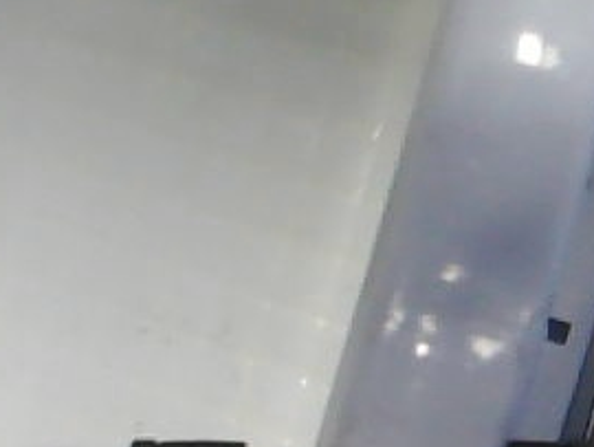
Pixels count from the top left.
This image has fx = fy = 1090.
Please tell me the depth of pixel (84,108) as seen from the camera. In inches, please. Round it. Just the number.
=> 13
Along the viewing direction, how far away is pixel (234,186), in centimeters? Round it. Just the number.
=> 32
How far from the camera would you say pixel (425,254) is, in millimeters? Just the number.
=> 86
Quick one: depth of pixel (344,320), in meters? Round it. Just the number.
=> 0.30
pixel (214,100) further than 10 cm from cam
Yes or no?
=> yes
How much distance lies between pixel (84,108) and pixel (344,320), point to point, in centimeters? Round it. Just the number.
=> 11
